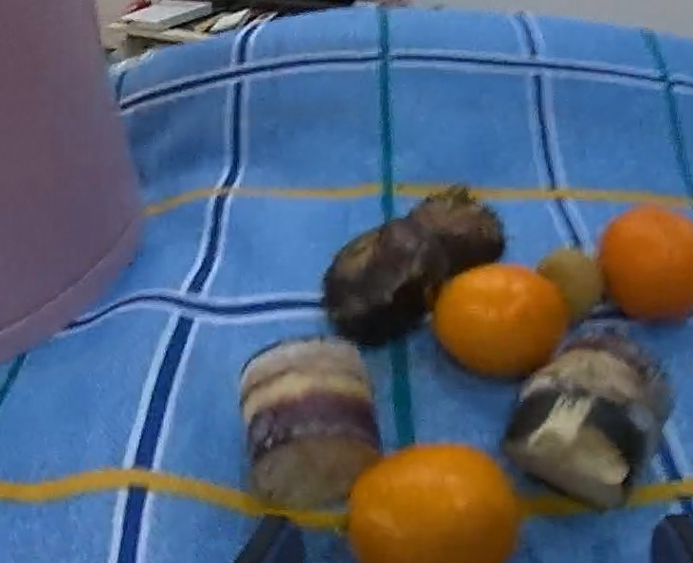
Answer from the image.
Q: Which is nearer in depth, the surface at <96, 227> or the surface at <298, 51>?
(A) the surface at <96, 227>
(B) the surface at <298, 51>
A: A
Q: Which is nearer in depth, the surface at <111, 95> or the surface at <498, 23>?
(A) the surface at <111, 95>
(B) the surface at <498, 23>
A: A
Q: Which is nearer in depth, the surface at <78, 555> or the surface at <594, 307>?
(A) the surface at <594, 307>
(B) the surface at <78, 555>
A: B
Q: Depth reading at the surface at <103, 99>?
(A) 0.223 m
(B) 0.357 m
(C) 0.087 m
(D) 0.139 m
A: A
